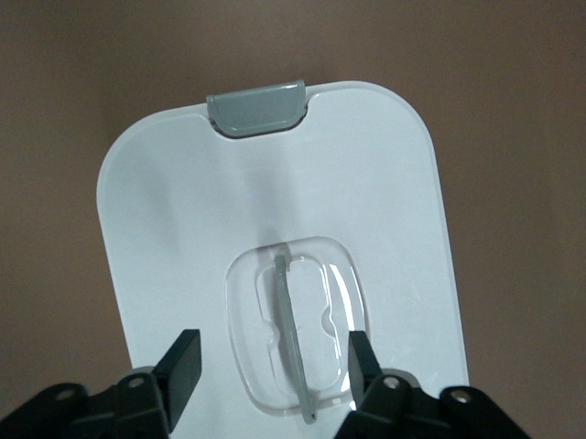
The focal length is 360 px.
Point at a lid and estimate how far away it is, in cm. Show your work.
Location: (287, 230)
Endpoints: (116, 293), (447, 236)
Span in the image = √((447 − 116)² + (293 − 236)²) = 336 px
Actual span ≈ 23.2 cm
Depth = focal length × actual span / span in the image = 360 × 23.2 / 336 = 24.9 cm
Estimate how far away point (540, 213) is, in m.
0.420
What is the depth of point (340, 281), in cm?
24.7
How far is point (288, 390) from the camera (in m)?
0.252
